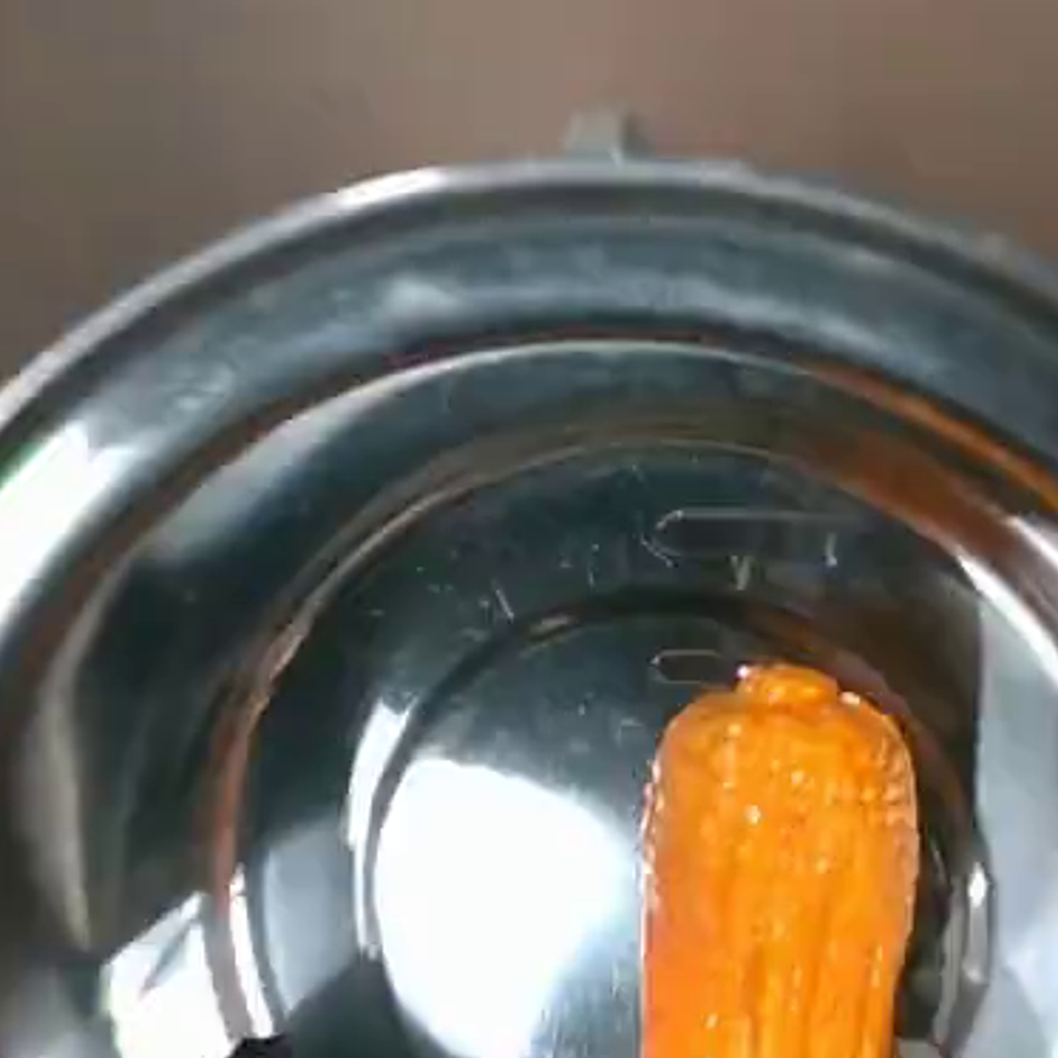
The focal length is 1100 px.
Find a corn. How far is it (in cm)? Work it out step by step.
Location: (778, 823)
Edge pixels: (644, 1006), (890, 1011)
Size in the image = √((890 − 644)² + (1011 − 1006)²) = 246 px
Actual size ≈ 3.6 cm
Distance from the camera = focal length × actual size / size in the image = 1100 × 3.6 / 246 = 16.1 cm
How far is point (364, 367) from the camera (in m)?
0.160
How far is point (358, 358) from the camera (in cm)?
15.9
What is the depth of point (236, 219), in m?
0.280
